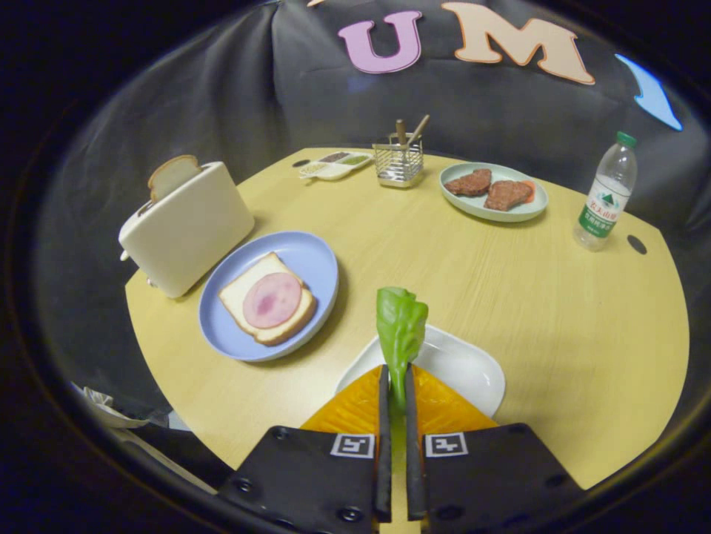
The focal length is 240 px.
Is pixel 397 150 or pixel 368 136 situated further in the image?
pixel 368 136

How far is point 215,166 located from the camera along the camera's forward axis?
0.31 meters

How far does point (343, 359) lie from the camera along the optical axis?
239 mm

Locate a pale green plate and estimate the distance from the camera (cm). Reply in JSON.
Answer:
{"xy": [522, 211], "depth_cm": 32.5}

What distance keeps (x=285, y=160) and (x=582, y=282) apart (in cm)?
88.0

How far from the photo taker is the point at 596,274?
0.21m

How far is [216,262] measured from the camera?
384 millimetres

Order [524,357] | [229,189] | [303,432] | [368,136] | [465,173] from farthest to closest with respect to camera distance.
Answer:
[368,136]
[465,173]
[229,189]
[524,357]
[303,432]

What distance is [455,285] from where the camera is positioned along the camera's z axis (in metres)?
0.28

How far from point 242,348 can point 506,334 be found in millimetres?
301

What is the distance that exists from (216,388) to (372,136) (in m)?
0.85

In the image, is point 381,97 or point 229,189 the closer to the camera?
point 229,189

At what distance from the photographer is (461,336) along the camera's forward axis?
0.23m

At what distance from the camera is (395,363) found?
13.4 cm

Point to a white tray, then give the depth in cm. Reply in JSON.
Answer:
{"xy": [464, 371], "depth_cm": 19.2}

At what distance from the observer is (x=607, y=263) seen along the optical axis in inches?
8.52

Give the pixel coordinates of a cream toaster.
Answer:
(187, 226)

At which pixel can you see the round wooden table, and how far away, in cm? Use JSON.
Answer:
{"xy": [549, 297], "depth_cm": 22.5}

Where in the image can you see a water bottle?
[606,193]

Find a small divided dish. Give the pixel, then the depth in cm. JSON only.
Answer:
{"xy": [334, 165], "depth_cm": 56.1}

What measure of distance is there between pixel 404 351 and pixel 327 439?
0.276 feet

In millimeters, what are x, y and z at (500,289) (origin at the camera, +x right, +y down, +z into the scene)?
(173, 31, 254)

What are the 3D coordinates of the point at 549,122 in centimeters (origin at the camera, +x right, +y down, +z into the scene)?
(42.9, -41.7, 33.1)
